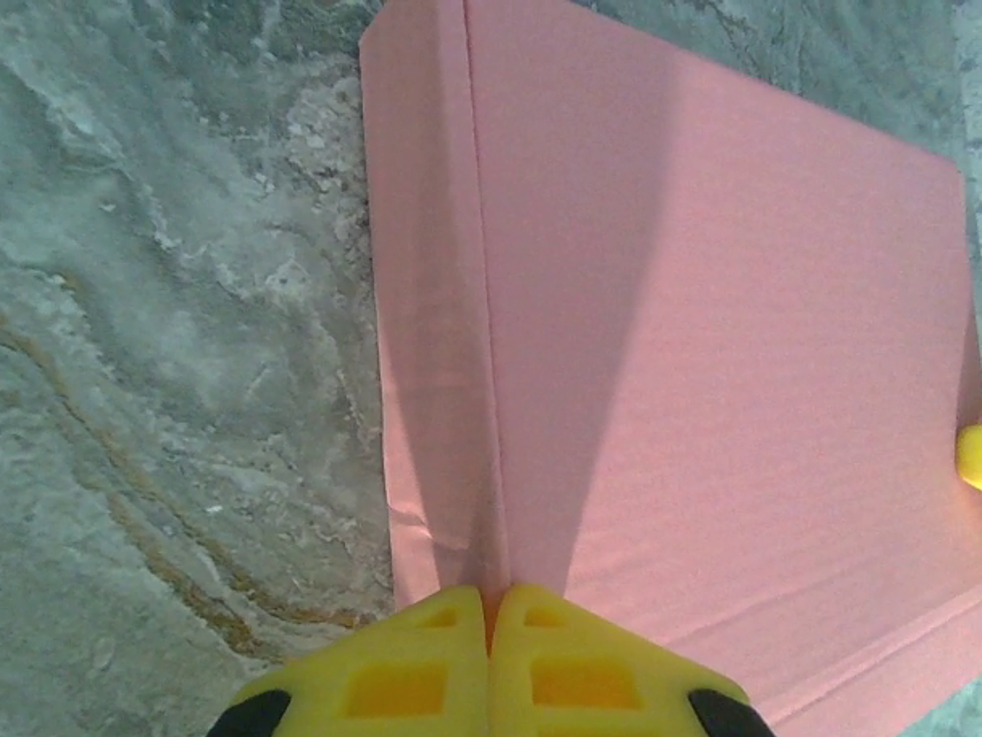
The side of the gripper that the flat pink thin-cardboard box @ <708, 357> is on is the right.
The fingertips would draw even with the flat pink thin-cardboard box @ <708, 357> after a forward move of 46 millimetres.
